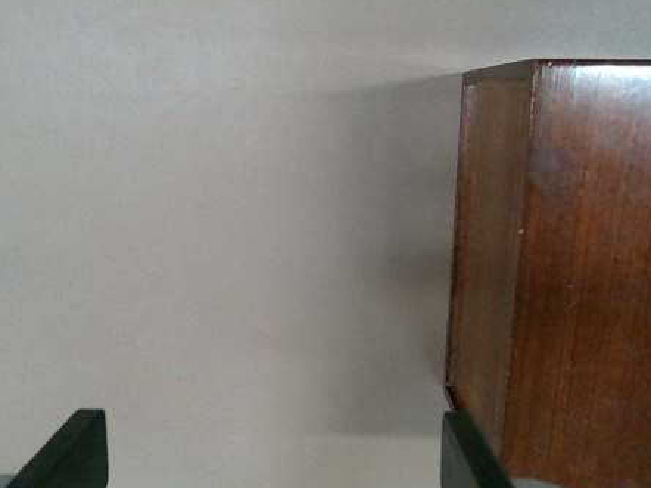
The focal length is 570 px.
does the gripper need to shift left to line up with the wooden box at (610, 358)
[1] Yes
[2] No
2
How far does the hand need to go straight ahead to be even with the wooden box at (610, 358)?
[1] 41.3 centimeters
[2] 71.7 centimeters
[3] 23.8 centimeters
3
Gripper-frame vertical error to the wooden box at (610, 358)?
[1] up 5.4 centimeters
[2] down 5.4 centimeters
2
